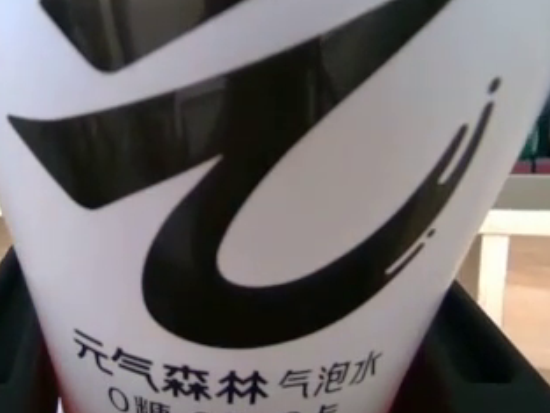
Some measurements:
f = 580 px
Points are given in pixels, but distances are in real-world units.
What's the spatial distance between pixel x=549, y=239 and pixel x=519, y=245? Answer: 0.022 m
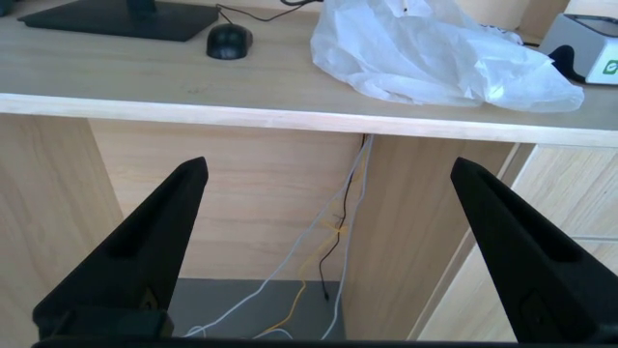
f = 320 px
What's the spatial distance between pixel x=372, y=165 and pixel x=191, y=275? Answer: 0.833 m
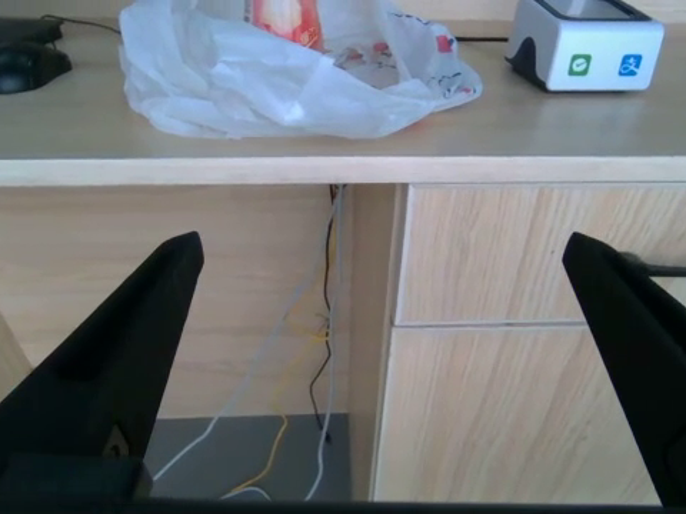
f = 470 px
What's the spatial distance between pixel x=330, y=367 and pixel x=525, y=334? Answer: 0.745 m
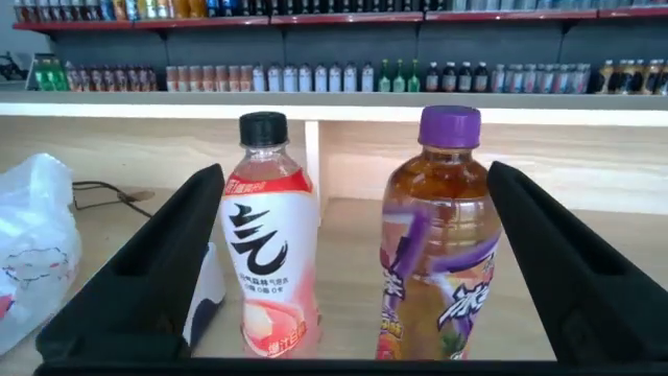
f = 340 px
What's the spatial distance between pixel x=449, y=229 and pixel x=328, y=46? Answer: 2.109 m
